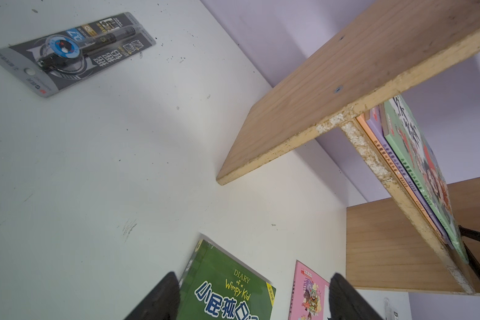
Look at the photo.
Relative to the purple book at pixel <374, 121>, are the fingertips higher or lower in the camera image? The fingertips are lower in the camera image.
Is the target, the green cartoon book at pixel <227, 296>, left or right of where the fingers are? It's left for the green cartoon book at pixel <227, 296>.
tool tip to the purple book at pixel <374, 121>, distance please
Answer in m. That's about 0.173m.
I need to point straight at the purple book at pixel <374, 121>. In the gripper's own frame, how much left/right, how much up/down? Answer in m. Aligning the claw with the purple book at pixel <374, 121> in the gripper's frame takes 0.113m right and 0.034m up.
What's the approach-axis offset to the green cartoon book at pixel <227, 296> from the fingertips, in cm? Roughly 10.7cm ahead of the tips.
